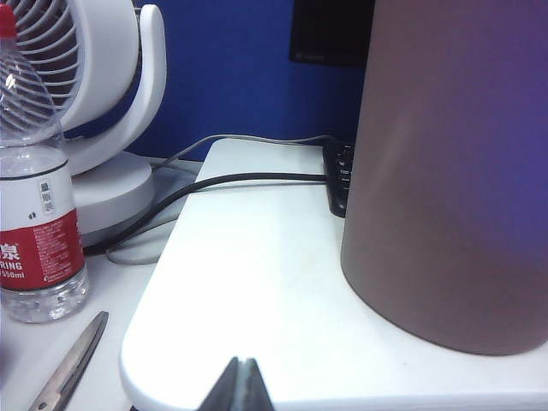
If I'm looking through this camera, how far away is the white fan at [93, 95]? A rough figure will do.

35cm or so.

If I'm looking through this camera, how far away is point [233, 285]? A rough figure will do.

29cm or so.

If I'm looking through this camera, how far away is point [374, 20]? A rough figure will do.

24cm or so.

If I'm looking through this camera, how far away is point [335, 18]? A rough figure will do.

45cm or so.

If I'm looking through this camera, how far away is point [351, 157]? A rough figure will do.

53cm or so.

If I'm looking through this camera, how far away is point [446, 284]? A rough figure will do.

23cm or so.

